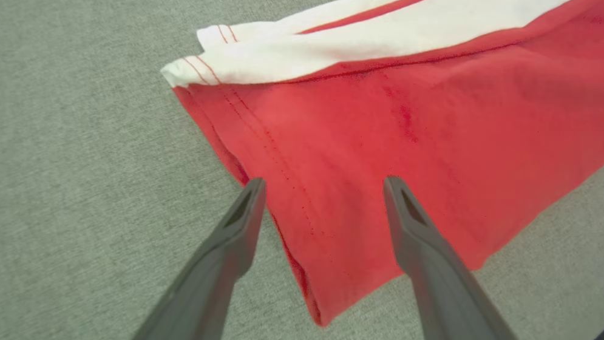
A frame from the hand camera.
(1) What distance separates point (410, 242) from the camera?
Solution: 0.080 metres
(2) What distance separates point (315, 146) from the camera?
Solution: 0.143 metres
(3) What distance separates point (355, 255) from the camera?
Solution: 0.128 metres
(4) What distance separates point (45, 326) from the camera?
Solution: 0.128 metres
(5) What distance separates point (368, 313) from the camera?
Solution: 0.143 metres
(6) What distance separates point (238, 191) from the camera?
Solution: 0.149 metres
